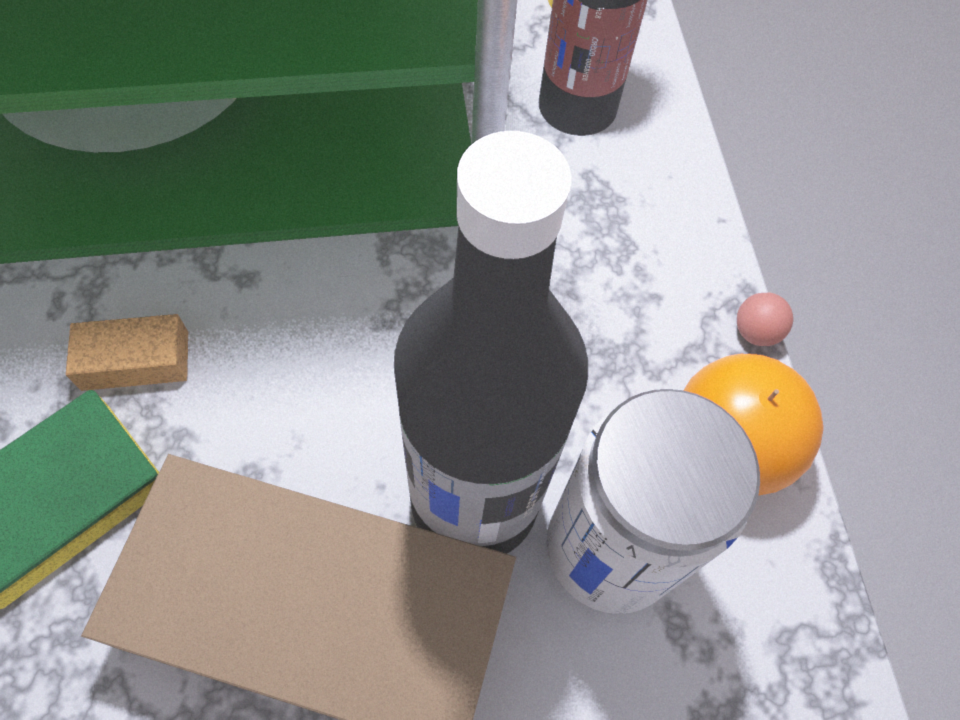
range to the ball near (764, 319) (millimeters)	515
deeper object, the bottle near (492, 353) vs the jar near (651, 500)	jar
camera-to-surface at (525, 117) distance (millimeters)	618
Distance (the box near (127, 352), the bottle near (492, 353)) (millimeters)	307
the box near (127, 352) depth (from camera) (millimeters)	495
sensor-to-surface at (582, 590) distance (millimeters)	440
